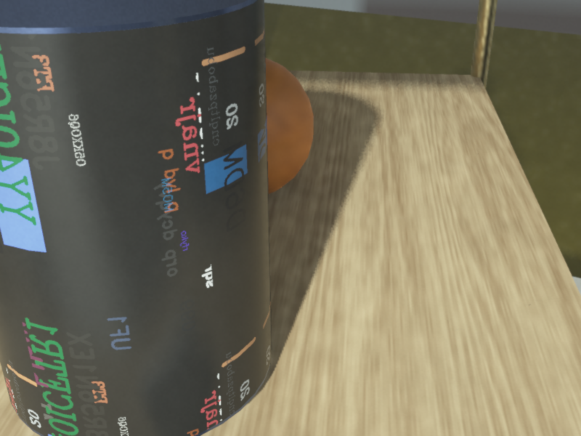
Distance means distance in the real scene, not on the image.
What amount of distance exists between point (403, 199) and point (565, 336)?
101mm

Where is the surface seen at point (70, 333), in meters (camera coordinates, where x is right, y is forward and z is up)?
(-0.048, 0.151, -0.025)

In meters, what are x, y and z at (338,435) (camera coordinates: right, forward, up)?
(0.012, 0.178, -0.056)

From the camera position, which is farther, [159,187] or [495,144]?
[495,144]

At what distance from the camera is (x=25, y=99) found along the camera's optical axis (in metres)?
0.126

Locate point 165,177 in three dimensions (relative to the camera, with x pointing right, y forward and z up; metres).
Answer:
(-0.025, 0.138, 0.008)

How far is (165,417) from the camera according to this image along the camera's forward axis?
0.542 ft

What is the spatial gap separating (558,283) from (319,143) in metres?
0.151

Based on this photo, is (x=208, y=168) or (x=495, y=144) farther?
(x=495, y=144)

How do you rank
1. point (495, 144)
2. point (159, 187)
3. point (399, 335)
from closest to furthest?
point (159, 187), point (399, 335), point (495, 144)

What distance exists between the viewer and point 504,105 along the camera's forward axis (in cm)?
327.4

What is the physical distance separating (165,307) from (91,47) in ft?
0.190

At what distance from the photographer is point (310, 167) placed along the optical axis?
1.073ft

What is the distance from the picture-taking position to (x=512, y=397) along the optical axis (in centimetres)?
19.0

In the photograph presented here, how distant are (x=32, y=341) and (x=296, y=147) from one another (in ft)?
0.475

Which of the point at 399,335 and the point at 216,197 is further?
the point at 399,335

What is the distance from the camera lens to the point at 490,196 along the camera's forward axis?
0.981ft

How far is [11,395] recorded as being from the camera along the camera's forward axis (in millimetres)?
178

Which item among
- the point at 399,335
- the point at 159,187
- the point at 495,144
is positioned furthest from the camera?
the point at 495,144

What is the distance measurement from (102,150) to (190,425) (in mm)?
75

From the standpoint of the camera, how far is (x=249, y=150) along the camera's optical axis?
0.154 metres

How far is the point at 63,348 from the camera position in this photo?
0.153m

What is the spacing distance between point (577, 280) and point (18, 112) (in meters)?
0.563
